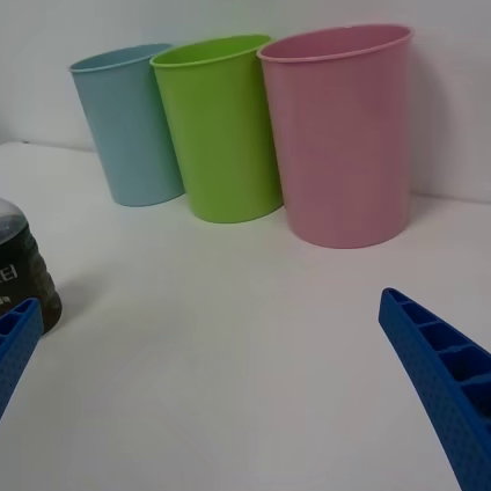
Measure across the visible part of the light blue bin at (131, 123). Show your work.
Real size ≈ 26.9 cm
Opposite edges: (119, 50), (141, 206)
Apparent size = √((141 - 119)² + (206 - 50)²) = 158 px
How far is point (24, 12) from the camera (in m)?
0.929
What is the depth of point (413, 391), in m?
0.344
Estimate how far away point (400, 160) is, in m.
0.493
